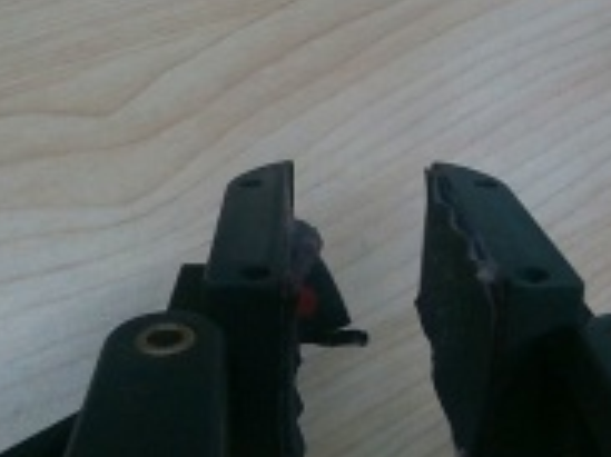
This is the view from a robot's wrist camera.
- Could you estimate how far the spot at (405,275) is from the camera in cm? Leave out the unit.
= 14.7
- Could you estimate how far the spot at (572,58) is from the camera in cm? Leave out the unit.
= 17.9
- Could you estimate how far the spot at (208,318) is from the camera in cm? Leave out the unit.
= 7.7
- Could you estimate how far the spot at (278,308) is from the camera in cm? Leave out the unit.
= 7.7
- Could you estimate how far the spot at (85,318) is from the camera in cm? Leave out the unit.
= 13.9
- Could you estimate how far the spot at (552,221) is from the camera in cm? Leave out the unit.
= 15.6
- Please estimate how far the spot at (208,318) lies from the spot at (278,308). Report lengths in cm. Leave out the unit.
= 0.8
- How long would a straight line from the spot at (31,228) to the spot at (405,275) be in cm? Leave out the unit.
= 7.7
